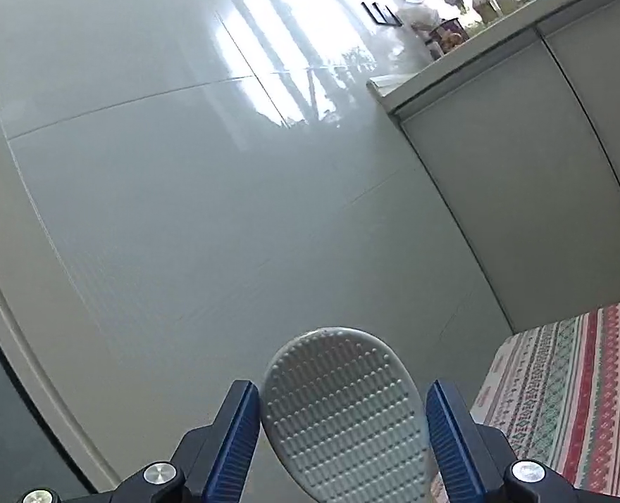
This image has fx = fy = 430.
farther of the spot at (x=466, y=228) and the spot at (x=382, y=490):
the spot at (x=466, y=228)
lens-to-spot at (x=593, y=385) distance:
37.5 cm
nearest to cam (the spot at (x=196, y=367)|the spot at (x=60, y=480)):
the spot at (x=60, y=480)
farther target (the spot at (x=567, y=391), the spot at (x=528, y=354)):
the spot at (x=528, y=354)
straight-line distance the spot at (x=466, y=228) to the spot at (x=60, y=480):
97.7 cm
